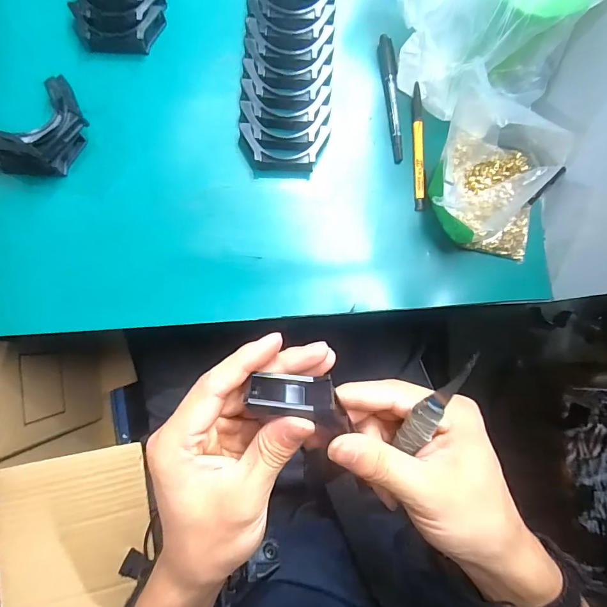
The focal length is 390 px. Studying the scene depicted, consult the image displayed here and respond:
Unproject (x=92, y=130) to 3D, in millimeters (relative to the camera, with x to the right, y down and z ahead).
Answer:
(-217, -178, 407)

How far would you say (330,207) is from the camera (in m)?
0.42

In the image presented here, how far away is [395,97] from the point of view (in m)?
0.42

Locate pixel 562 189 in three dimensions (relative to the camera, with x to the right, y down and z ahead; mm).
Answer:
(259, -114, 394)

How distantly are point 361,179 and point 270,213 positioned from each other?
0.344ft

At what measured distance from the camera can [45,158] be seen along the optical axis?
0.37m

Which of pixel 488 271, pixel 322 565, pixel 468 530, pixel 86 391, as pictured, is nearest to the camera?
pixel 468 530

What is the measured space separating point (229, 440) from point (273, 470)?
0.04 meters

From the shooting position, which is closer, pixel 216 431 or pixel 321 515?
pixel 216 431

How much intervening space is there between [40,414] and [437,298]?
0.52 m

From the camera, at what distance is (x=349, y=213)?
1.378 feet

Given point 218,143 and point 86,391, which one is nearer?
point 218,143

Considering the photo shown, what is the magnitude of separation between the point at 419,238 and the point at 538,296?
5.54 inches

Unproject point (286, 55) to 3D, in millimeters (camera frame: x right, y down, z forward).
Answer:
(-17, -255, 406)

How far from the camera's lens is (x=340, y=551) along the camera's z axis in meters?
0.39

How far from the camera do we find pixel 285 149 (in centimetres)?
39.8

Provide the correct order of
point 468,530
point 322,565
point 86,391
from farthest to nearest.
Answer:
point 86,391 → point 322,565 → point 468,530

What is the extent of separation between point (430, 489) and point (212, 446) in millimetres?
116

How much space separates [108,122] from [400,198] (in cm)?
31.5

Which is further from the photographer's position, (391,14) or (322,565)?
(391,14)

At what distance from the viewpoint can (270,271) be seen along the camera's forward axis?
408 mm

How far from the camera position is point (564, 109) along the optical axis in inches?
15.12

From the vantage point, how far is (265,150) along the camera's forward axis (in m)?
0.40
